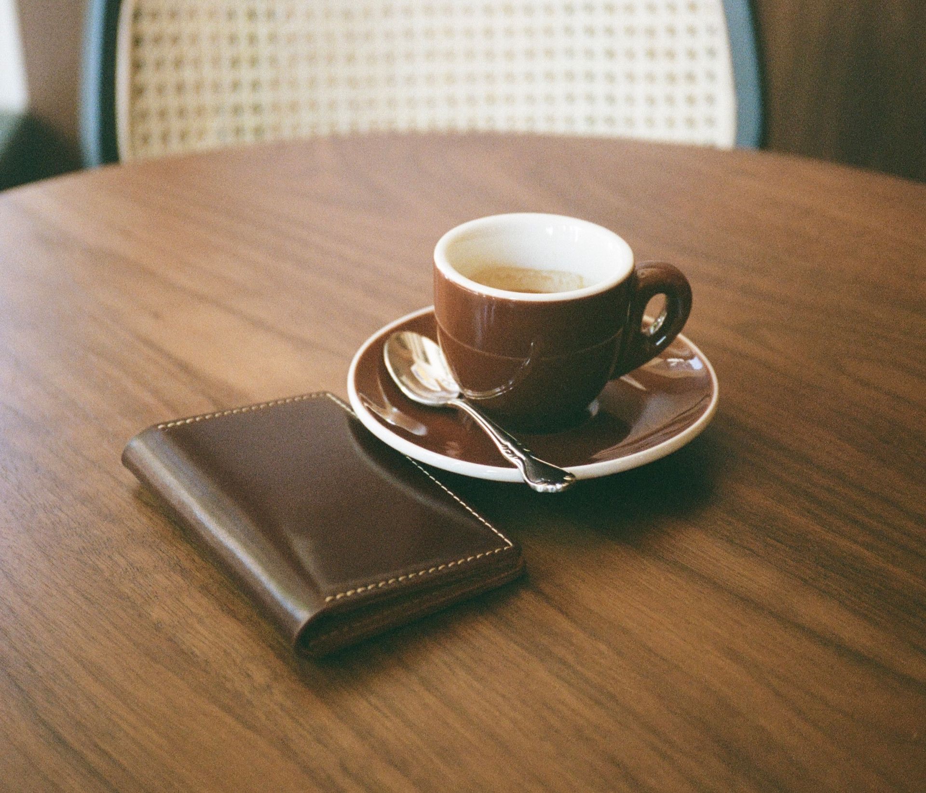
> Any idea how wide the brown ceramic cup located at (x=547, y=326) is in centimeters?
6.9 cm
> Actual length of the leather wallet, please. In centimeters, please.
11.6 cm
